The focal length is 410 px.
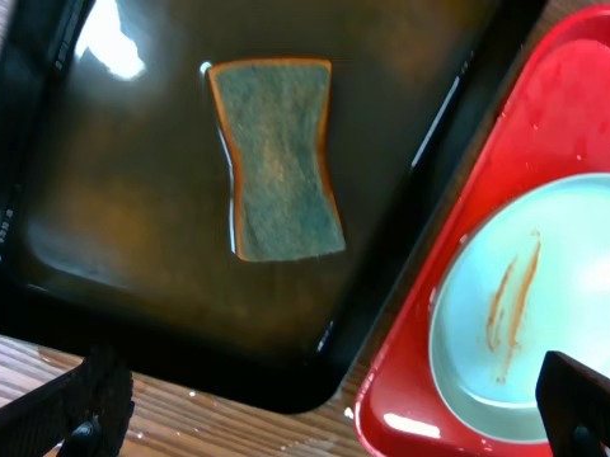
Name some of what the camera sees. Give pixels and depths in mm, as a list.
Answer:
- black pan (118, 268): 226 mm
- waisted sponge (276, 158): 189 mm

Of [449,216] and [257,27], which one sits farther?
[449,216]

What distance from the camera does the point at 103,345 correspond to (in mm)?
214

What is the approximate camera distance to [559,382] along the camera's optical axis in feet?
0.270

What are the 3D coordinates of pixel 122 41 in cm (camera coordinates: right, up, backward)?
(-8.4, 8.7, -19.6)

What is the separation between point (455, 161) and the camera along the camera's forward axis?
0.194 m

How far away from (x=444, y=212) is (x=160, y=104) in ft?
0.533

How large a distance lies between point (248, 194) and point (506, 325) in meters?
0.192

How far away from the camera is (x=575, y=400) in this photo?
0.076 meters

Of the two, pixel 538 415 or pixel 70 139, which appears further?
pixel 538 415

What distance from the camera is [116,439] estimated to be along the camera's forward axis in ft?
0.306

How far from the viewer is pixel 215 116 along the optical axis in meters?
0.209

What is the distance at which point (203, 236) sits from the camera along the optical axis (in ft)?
0.741

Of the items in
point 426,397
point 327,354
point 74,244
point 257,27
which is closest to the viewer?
point 257,27

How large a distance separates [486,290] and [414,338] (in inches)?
2.16

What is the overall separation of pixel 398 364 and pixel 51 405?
0.221m

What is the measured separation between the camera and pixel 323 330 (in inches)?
9.80

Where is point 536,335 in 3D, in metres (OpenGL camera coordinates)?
(0.159, -0.074, -0.270)
